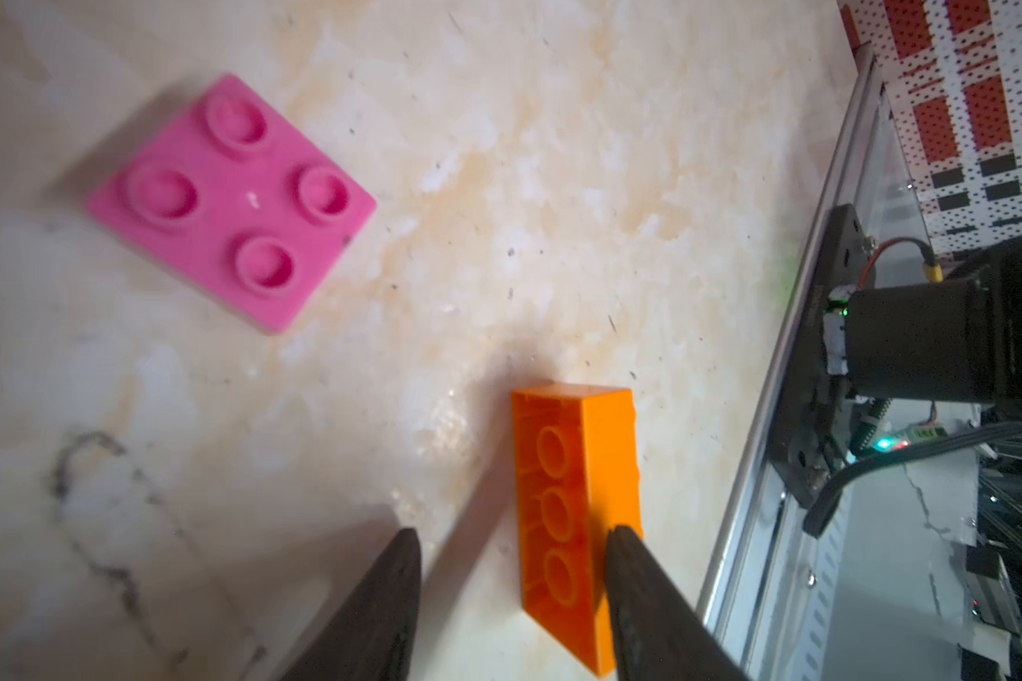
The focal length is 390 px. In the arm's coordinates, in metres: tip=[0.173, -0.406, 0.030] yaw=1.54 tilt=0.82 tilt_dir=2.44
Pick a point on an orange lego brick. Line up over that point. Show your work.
Orange lego brick: pixel (572, 423)
Where the gripper would land: (473, 528)
Offset right in the image ≈ 0.012 m
Offset up in the image ≈ 0.028 m
Image right, in the arm's axes = (cos(yaw), sin(yaw)) = (cos(1.54), sin(1.54)) = (0.031, 1.000)
Image up, in the arm's axes = (-sin(yaw), cos(yaw)) = (-1.000, 0.031)
Move = offset right × image right + offset up × image up = 0.012 × (0.031, 1.000) + 0.028 × (-1.000, 0.031) = (-0.028, 0.013) m
Target = tip + move = (0.173, -0.406) + (-0.028, 0.013) = (0.145, -0.393) m
Distance to move = √((-0.028)² + 0.013²) = 0.031 m
Already lined up (within 0.02 m)? 0.031 ≥ 0.02, so no
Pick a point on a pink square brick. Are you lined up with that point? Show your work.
Pink square brick: pixel (227, 195)
Where the gripper would land: (473, 528)
Offset right in the image ≈ -0.061 m
Offset up in the image ≈ 0.067 m
Image right, in the arm's axes = (cos(yaw), sin(yaw)) = (cos(1.54), sin(1.54)) = (0.031, 1.000)
Image up, in the arm's axes = (-sin(yaw), cos(yaw)) = (-1.000, 0.031)
Move = offset right × image right + offset up × image up = -0.061 × (0.031, 1.000) + 0.067 × (-1.000, 0.031) = (-0.069, -0.059) m
Target = tip + move = (0.173, -0.406) + (-0.069, -0.059) = (0.104, -0.465) m
Distance to move = √((-0.069)² + (-0.059)²) = 0.091 m
Lined up (within 0.02 m)? 0.091 ≥ 0.02, so no
